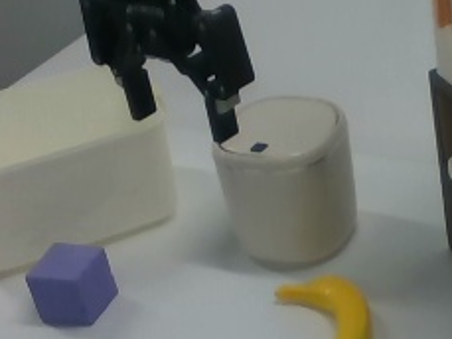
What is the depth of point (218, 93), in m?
0.86
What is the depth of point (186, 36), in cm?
84.9
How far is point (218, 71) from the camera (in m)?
0.84
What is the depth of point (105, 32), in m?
0.91
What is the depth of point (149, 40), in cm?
87.4
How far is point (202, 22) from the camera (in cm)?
82.4
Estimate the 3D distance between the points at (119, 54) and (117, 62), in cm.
1.7
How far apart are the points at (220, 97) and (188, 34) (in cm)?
5.0
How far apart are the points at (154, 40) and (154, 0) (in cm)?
3.5
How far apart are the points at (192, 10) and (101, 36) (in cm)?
10.0
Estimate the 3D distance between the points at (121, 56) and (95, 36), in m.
0.03
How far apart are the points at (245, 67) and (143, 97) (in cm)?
12.4
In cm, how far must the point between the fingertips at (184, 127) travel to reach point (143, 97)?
4.6
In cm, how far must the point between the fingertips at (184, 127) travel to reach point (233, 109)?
6.2
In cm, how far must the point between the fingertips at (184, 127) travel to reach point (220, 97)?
6.9
